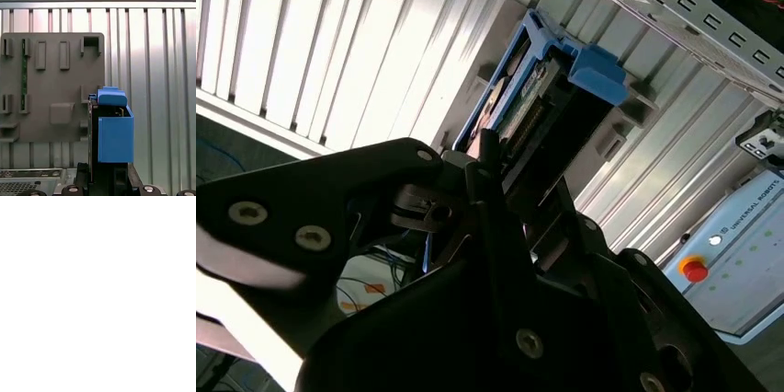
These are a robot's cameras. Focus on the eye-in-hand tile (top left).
distance from the slatted bench seen at <195, 110> to the grey fixture plate seen at <54, 86> = 29cm
the grey fixture plate seen at <54, 86> width (real) = 19cm
